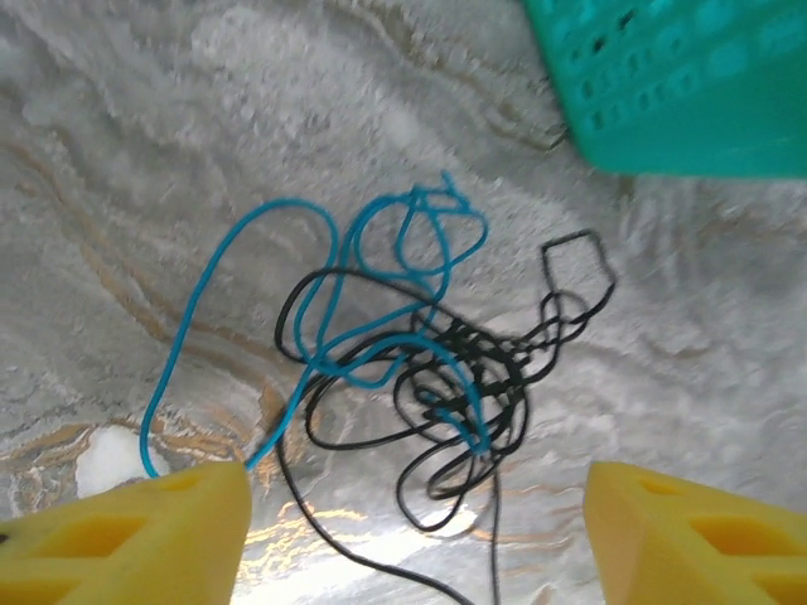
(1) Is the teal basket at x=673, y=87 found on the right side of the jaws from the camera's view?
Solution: yes
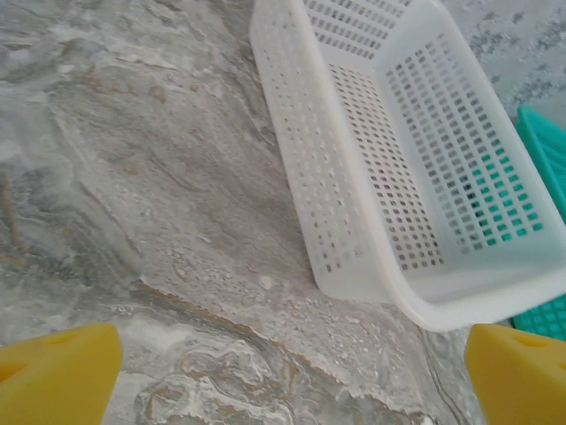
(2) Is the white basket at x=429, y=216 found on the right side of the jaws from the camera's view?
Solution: yes
